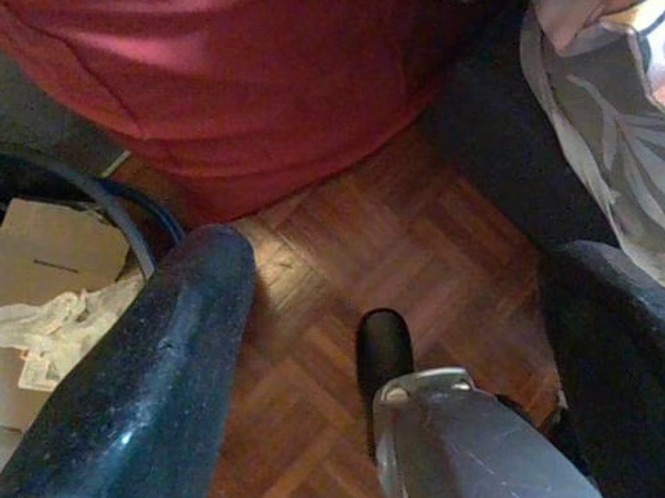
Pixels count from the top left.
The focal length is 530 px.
### Where along the depth axis is the wooden floor located at (329, 300), counting from the camera in m?
0.670

### depth of the spot at pixel (217, 53)
In m, please.
0.336

### Which of these two is further from the camera: the spot at pixel (312, 171), the spot at pixel (521, 132)?
spot at pixel (312, 171)

### Please tell me the depth of the black bin located at (113, 204) as seen from the camera. In m, please.
0.403

### Need depth of the spot at pixel (366, 178) from the camera. In m, please.
0.680

### is the spot at pixel (296, 99) more distant from the lens than the spot at pixel (495, 313)
No.

### what is distance of the spot at pixel (524, 119) to the camera
In m, please.
0.459

